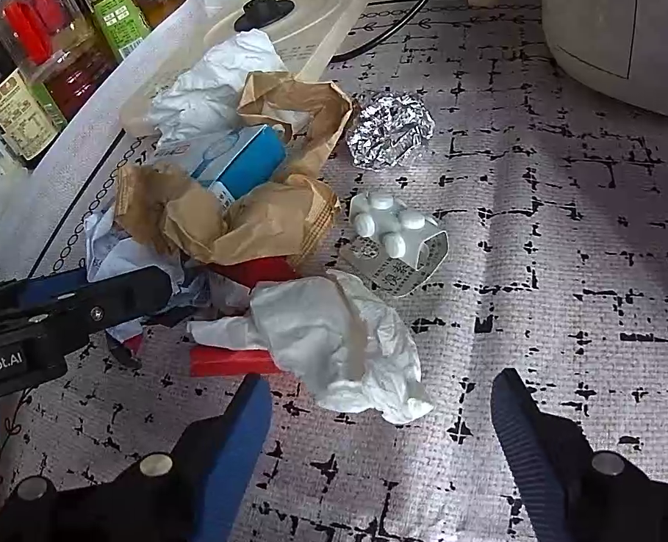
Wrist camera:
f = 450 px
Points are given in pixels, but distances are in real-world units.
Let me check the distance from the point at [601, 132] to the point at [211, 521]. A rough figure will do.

roughly 25 cm

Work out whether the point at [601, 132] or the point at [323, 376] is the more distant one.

It's the point at [601, 132].

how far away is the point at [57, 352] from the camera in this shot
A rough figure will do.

Its depth is about 12 cm.

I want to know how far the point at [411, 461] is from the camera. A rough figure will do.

It's roughly 14 cm from the lens.

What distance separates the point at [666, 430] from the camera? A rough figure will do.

Looks like 12 cm.

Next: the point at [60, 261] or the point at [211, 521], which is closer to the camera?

The point at [211, 521] is in front.

